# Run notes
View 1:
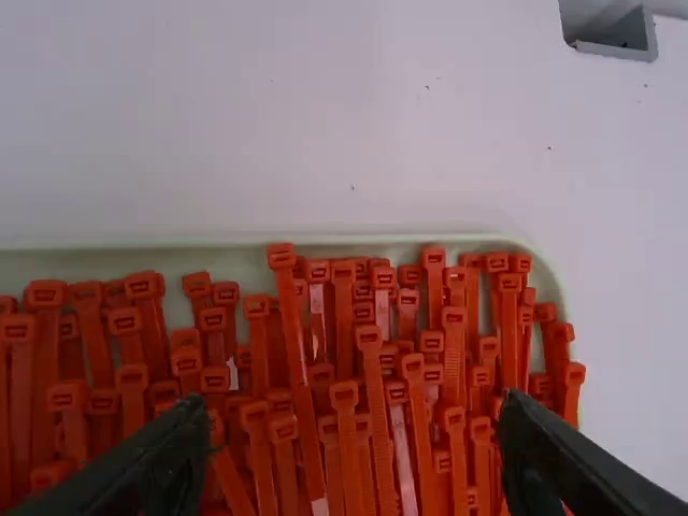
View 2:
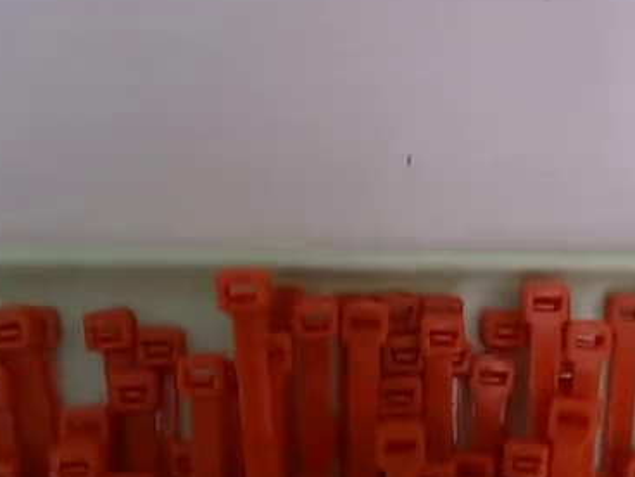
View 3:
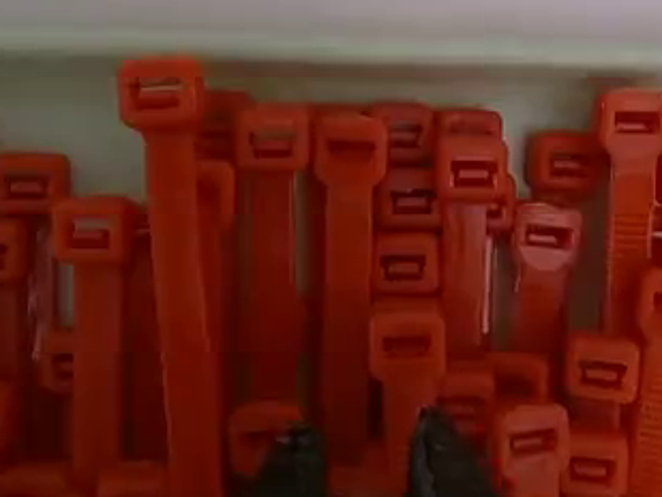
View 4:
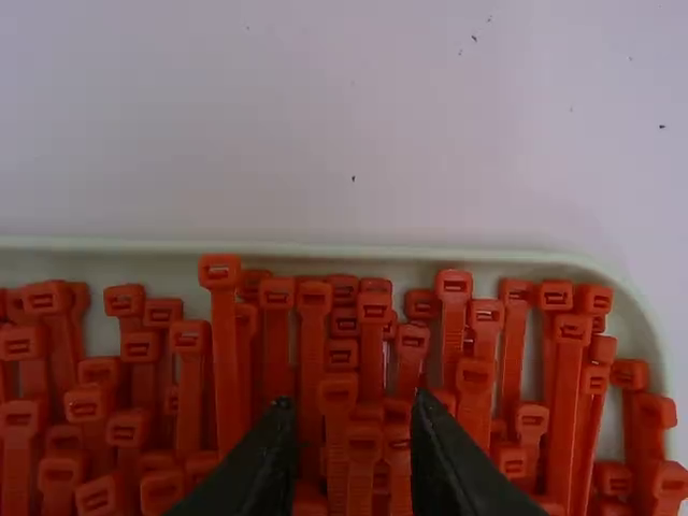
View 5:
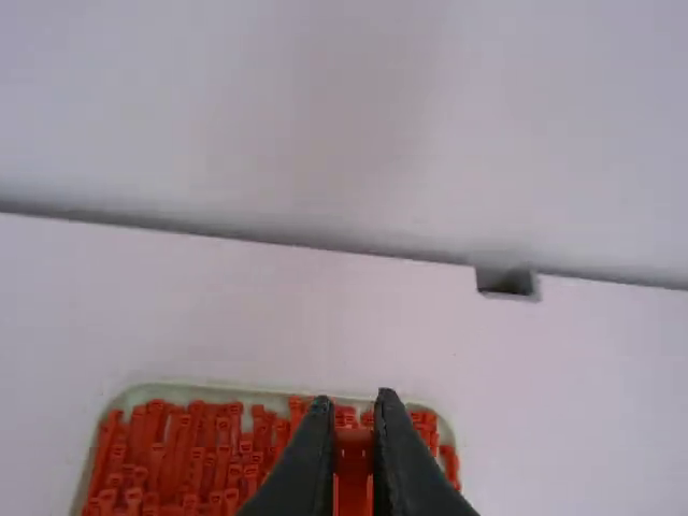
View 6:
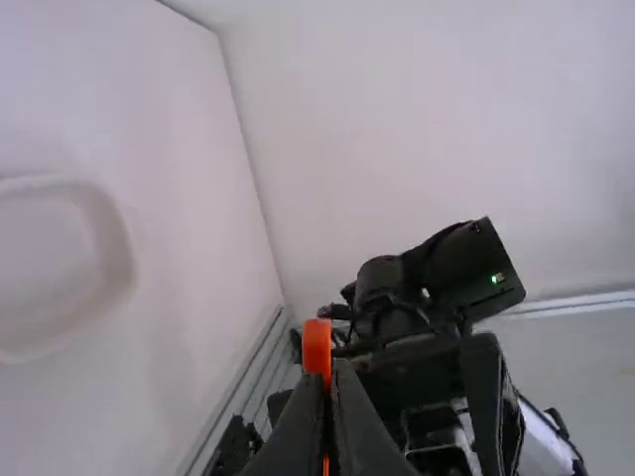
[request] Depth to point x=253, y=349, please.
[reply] 81.3 cm
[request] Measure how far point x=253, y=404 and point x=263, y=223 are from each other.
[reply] 45.9 cm
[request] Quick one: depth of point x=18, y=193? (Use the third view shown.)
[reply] 11.0 cm
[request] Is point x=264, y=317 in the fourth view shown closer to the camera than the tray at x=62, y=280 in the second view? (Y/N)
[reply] Y
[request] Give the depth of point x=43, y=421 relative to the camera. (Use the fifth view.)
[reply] 29.0 cm
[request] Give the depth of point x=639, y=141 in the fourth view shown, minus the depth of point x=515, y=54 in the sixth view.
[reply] -70.1 cm
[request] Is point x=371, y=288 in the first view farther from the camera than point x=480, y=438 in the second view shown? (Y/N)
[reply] Y
